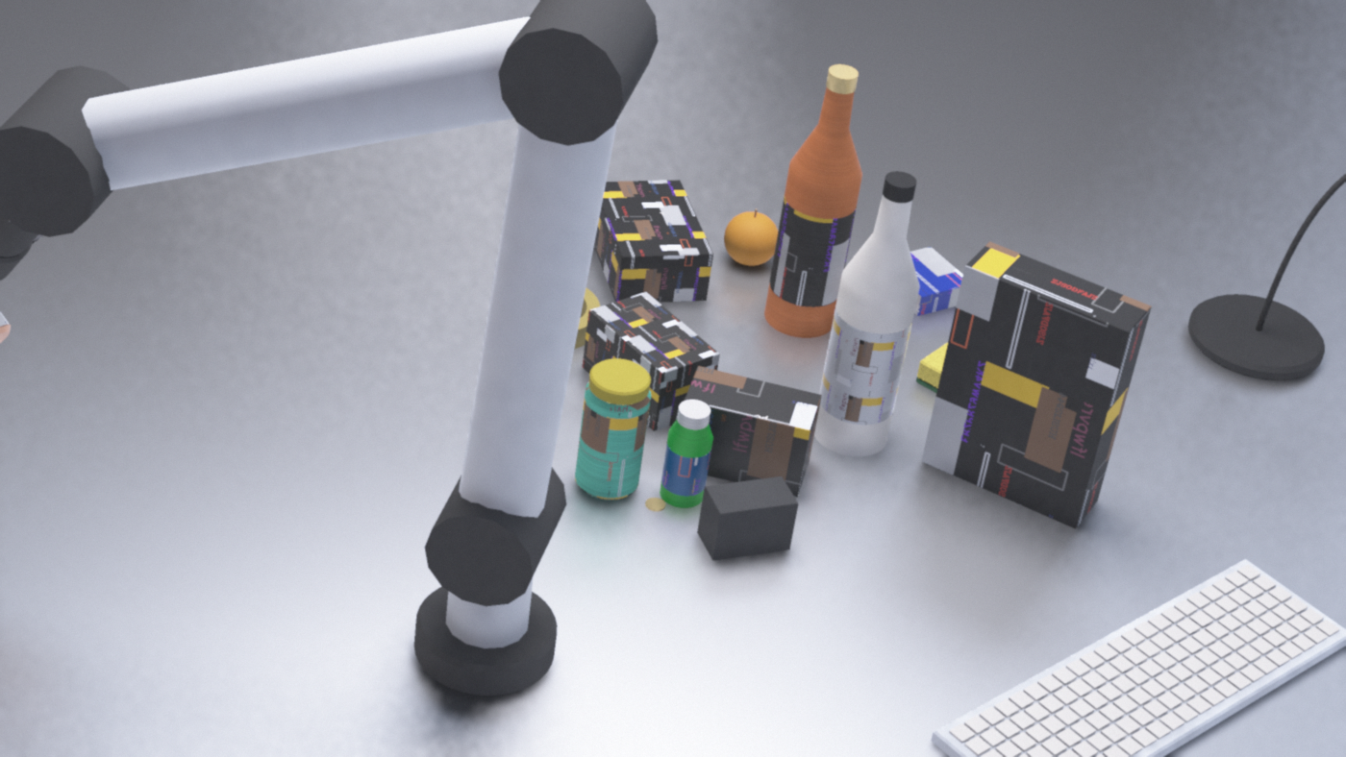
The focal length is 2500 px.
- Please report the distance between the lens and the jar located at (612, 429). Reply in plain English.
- Along the camera's viewing axis, the jar located at (612, 429) is 2.33 m out.
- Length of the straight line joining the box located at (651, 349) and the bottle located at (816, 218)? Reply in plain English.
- The estimated distance from the bottle located at (816, 218) to the box located at (651, 349) is 0.24 m.
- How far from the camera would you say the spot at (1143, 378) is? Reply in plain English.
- In camera coordinates, the spot at (1143, 378) has a depth of 2.67 m.
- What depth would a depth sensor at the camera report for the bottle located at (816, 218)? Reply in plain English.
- The camera is separated from the bottle located at (816, 218) by 2.57 m.
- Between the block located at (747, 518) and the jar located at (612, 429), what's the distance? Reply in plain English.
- Measured in 3D, the distance from the block located at (747, 518) to the jar located at (612, 429) is 0.15 m.
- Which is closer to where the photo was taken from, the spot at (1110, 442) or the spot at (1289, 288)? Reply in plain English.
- Out of the spot at (1110, 442) and the spot at (1289, 288), closest to the camera is the spot at (1110, 442).
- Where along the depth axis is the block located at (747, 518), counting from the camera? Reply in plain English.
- Looking through the camera, the block located at (747, 518) is about 2.32 m away.
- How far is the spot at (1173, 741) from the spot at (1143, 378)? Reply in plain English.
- As the crow flies, the spot at (1173, 741) to the spot at (1143, 378) is 0.58 m.
